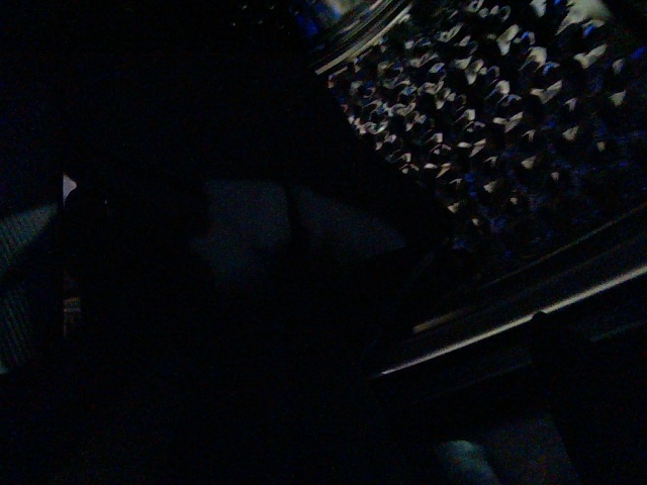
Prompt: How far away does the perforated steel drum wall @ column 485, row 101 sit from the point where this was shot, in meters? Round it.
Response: roughly 0.31 meters

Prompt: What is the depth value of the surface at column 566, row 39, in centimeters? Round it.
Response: roughly 28 centimeters

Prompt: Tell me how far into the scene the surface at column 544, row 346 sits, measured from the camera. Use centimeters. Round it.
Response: roughly 10 centimeters

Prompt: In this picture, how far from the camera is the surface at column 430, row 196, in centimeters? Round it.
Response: roughly 31 centimeters

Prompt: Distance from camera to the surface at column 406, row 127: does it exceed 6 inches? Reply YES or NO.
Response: YES

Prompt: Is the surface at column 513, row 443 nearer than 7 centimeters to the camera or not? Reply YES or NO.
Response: NO

